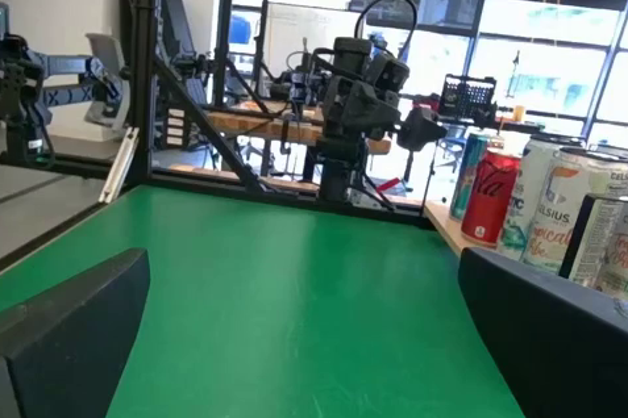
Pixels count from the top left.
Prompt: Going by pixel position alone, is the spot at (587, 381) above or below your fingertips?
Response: below

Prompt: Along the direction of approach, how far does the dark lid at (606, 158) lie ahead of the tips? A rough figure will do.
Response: 31cm

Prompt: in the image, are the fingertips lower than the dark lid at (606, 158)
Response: yes

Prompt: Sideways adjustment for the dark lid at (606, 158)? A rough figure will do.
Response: 32cm right

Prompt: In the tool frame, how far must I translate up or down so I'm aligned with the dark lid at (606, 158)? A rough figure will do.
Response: 5cm down

